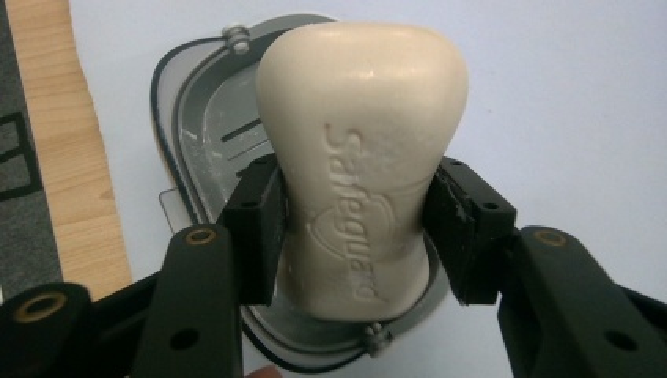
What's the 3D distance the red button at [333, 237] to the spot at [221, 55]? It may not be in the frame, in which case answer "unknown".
unknown
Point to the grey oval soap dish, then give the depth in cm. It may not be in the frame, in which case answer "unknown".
[195, 133], 13 centimetres
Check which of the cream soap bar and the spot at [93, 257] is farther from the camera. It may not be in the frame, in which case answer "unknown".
Looking at the cream soap bar and the spot at [93, 257], the one further back is the spot at [93, 257].
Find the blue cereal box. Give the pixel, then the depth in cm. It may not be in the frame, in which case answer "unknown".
unknown
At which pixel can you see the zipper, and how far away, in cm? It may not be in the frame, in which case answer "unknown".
unknown
